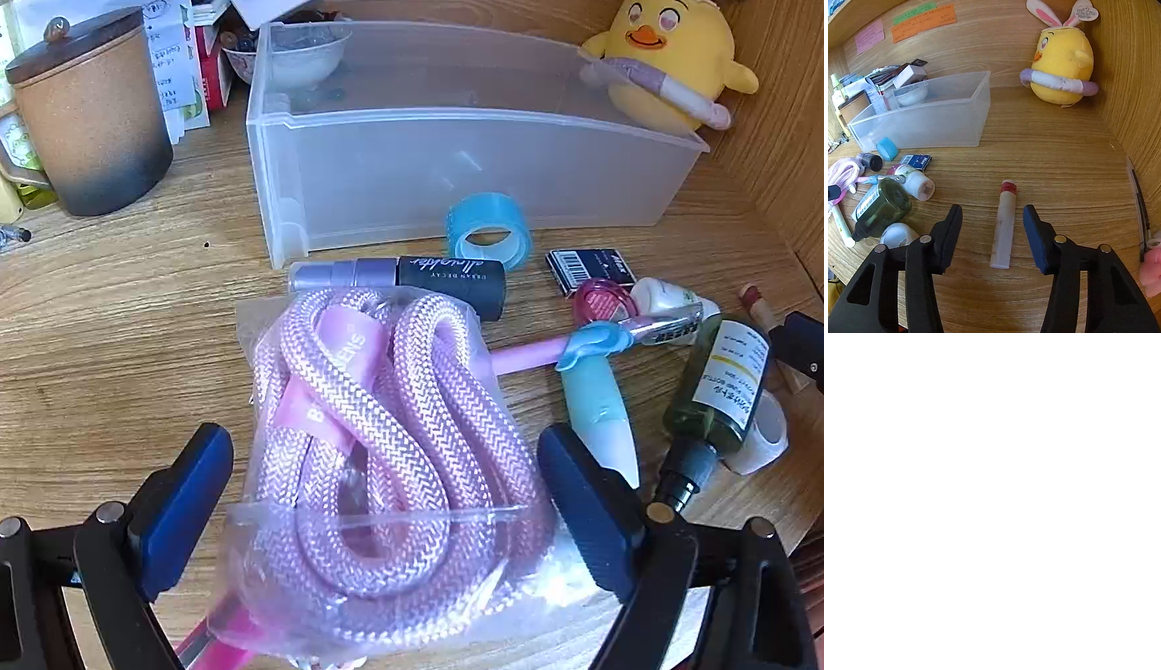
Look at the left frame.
- From the camera, how far is the surface at x=708, y=381? Tell me briefly.
- Maybe 129 mm.
- From the camera, how far is the surface at x=281, y=153? Tell me briefly.
- 133 mm.
- Has the surface at x=480, y=495 got more than 200 mm of space between it and the camera? (Y/N)
- N
- Say how far the surface at x=530, y=472 is from the surface at x=281, y=153. Answer in a sentence.
- It's about 133 mm.
- How far is the surface at x=194, y=326 located from the surface at x=480, y=495? Tell me briefly.
- About 135 mm apart.
- The surface at x=306, y=574 from the surface at x=708, y=381, distance? Tell me briefly.
- Straight line: 153 mm.
